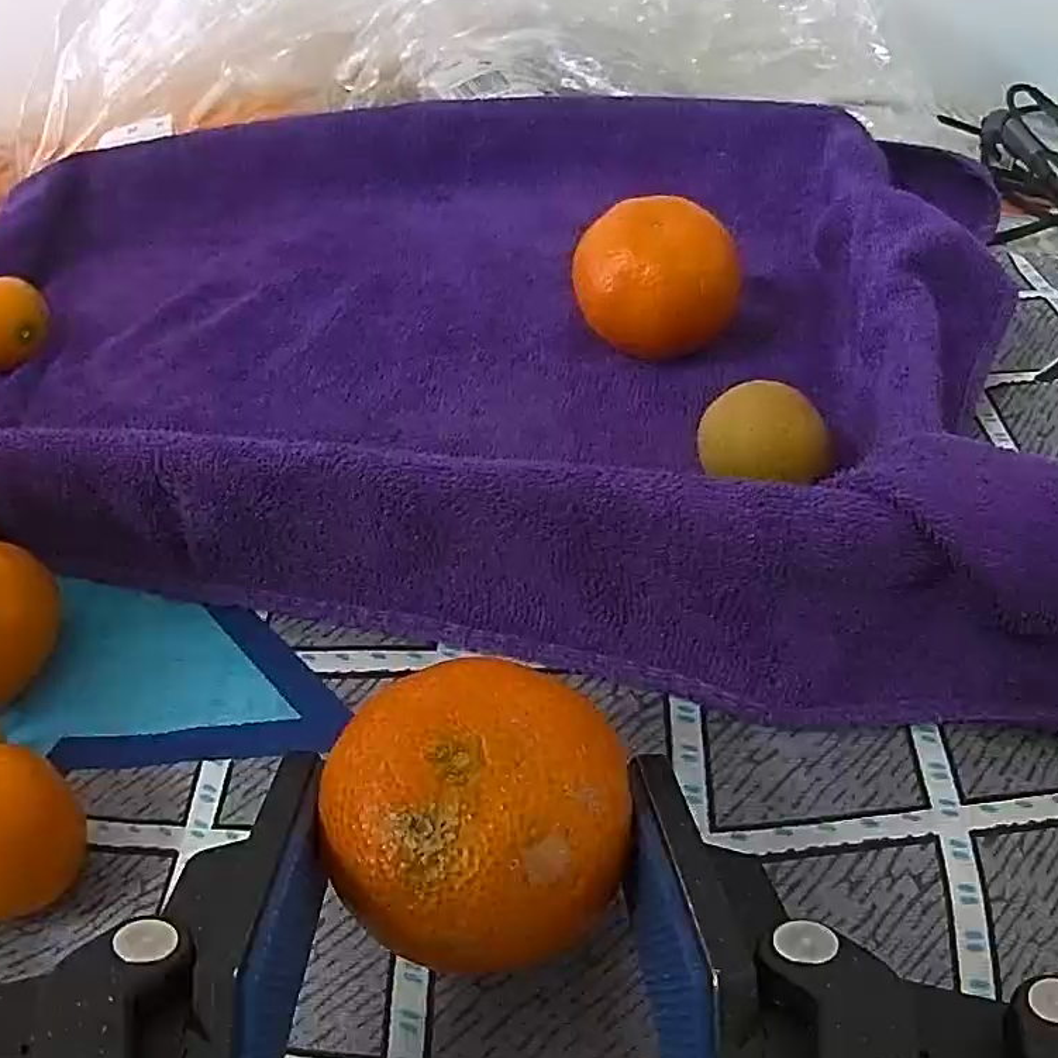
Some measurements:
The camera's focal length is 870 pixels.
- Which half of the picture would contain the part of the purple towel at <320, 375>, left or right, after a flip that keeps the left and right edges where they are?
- left
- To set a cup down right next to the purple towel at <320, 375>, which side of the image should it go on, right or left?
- left
